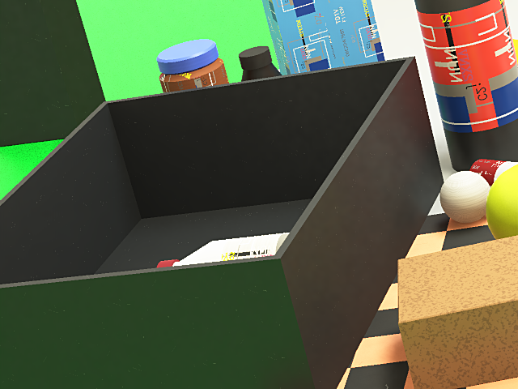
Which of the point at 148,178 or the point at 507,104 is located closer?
the point at 507,104

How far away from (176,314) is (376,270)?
205 millimetres

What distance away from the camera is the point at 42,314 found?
1249 mm

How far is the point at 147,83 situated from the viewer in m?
4.721

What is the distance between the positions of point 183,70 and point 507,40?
297 mm

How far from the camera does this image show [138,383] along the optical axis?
1249mm

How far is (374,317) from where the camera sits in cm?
133.9

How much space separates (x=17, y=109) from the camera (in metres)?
4.447

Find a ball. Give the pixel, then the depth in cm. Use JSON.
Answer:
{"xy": [464, 196], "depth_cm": 143.7}

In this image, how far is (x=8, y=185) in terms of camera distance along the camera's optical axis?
420.4 centimetres

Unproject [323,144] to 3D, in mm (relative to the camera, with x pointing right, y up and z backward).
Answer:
(57, 44, -1572)

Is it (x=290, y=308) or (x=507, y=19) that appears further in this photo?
(x=507, y=19)

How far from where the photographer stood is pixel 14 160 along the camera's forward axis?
4380 mm

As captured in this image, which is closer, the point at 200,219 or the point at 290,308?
the point at 290,308

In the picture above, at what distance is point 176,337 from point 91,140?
400 mm

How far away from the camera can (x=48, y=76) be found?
437.6 cm

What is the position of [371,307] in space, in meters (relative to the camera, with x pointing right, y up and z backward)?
(0.085, -0.085, -1.336)

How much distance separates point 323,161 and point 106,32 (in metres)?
3.859
